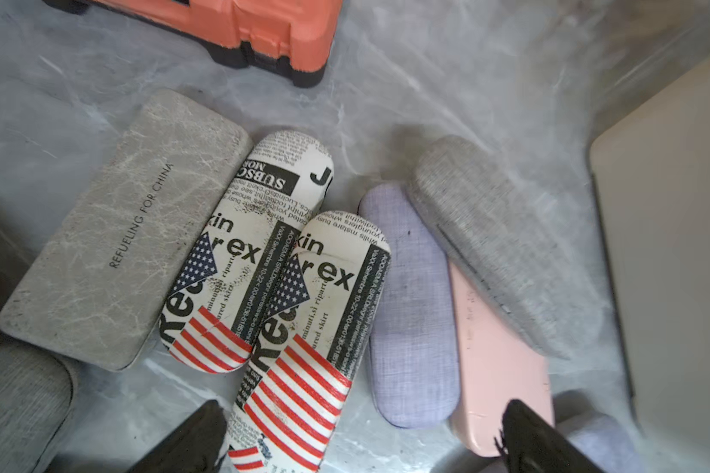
- aim check on the flag-print case at (224, 285), tolerance 4.7 cm
= Nope
- aim check on the pink case at (503, 369), tolerance 5 cm
= Nope
- How big is the sideways gap from the hand to the grey case at (84, 303), and which way (centimeters)?
= left: 15.5
